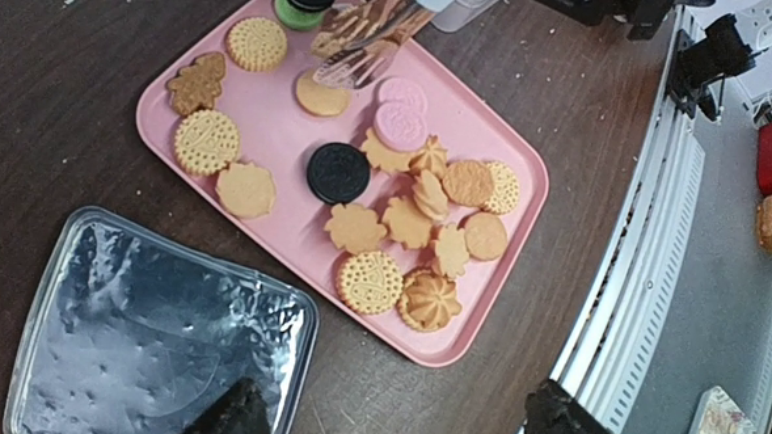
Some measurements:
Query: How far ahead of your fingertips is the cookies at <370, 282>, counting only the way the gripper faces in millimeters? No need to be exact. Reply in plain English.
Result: The cookies at <370, 282> are 183 mm ahead.
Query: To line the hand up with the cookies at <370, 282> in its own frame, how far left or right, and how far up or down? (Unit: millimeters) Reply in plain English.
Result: It's 19 mm left and 106 mm down in the gripper's frame.
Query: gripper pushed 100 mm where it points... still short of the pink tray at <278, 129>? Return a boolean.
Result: True
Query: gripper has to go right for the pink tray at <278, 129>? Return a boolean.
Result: False
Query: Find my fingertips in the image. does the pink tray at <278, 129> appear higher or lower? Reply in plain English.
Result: In the image, the pink tray at <278, 129> appears higher than the fingertips.
